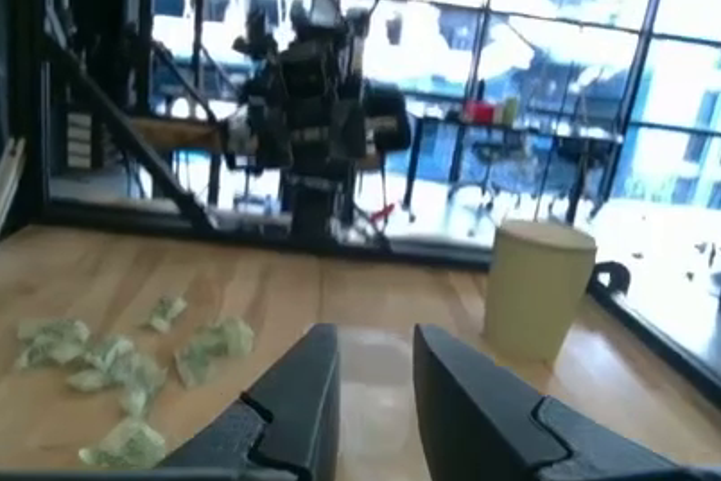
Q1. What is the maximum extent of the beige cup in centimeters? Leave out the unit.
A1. 13.0

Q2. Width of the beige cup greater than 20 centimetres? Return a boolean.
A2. false

